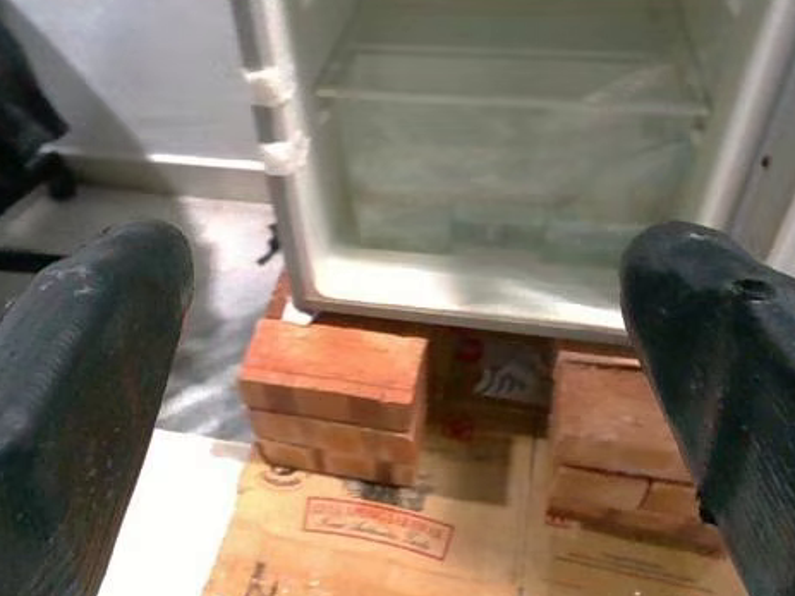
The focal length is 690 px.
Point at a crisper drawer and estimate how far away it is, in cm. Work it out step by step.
Pixel: (560, 186)
Endpoints: (348, 176), (679, 190)
Apparent size = sqrt((679 - 348)^2 + (190 - 176)^2) = 331 px
Actual size: about 35.1 cm
Depth = focal length * actual size / apparent size = 690 * 35.1 / 331 = 73.2 cm
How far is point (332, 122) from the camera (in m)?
0.74
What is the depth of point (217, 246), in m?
1.20
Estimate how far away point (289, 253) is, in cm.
76.1
